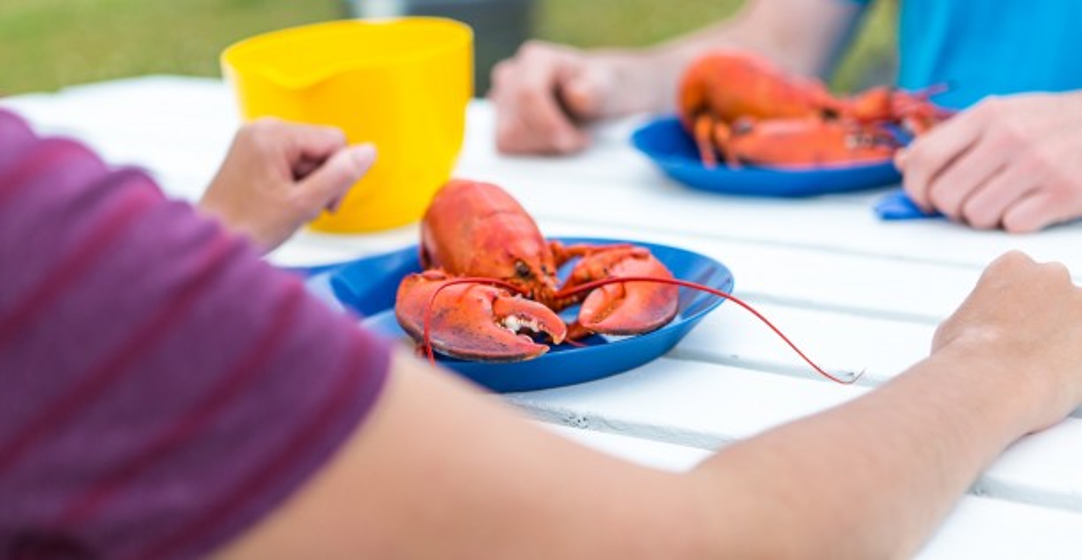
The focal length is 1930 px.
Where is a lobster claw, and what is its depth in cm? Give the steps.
Pixel: (474, 318)
Edges: (396, 302), (563, 340)
Apparent size = sqrt((563 - 396)^2 + (340 - 302)^2) = 171 px
Physical size: about 10.0 cm
Depth = focal length * physical size / apparent size = 1930 * 10.0 / 171 = 112.9 cm
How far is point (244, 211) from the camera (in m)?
1.40
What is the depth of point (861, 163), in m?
1.52
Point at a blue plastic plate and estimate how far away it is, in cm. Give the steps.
Pixel: (554, 364)
Edges: (310, 287), (713, 308)
Apparent size = sqrt((713 - 310)^2 + (308 - 287)^2) = 404 px
Physical size: about 24.9 cm
Depth = focal length * physical size / apparent size = 1930 * 24.9 / 404 = 119.0 cm
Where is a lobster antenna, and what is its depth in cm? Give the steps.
Pixel: (736, 301)
Edges: (584, 283), (863, 371)
Apparent size = sqrt((863 - 584)^2 + (371 - 283)^2) = 293 px
Physical size: about 17.4 cm
Depth = focal length * physical size / apparent size = 1930 * 17.4 / 293 = 114.6 cm
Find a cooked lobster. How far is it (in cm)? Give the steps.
Pixel: (522, 283)
Edges: (402, 280), (858, 375)
Apparent size = sqrt((858 - 402)^2 + (375 - 280)^2) = 466 px
Physical size: about 28.6 cm
Depth = focal length * physical size / apparent size = 1930 * 28.6 / 466 = 118.5 cm
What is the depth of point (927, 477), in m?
0.97
